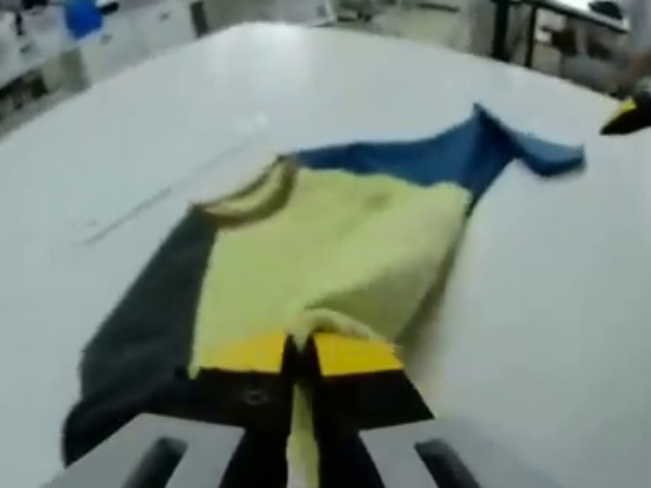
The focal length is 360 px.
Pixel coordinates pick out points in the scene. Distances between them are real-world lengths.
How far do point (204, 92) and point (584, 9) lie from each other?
2.520 ft

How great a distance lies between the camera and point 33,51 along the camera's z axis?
135.4 centimetres

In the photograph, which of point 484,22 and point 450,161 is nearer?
point 450,161

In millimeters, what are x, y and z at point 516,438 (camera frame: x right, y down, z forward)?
(120, 127, 181)

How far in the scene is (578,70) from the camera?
40.78 inches

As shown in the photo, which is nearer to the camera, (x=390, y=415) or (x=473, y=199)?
(x=390, y=415)

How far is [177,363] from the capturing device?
23.2cm

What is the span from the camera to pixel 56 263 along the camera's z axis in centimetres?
30.9

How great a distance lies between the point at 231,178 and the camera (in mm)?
387

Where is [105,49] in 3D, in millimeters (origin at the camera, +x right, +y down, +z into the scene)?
(-1287, -1094, 1596)

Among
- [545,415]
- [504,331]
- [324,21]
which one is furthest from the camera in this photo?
[324,21]

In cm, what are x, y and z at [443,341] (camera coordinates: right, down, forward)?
(8.2, 7.0, 23.7)

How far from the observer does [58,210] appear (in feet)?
1.21

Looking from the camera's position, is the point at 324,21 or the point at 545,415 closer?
the point at 545,415

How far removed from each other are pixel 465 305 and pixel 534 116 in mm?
351

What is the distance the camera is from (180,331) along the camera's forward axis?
0.25 meters

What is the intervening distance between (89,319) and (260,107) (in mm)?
387

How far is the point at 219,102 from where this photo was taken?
53.8 cm

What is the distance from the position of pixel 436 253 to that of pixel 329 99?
336 millimetres

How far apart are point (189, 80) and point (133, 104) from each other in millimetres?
125

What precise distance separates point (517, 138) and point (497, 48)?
58.8 centimetres

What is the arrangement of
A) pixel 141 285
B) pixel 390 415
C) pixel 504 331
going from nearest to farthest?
1. pixel 390 415
2. pixel 504 331
3. pixel 141 285

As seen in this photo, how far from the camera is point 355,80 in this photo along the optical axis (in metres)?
0.56
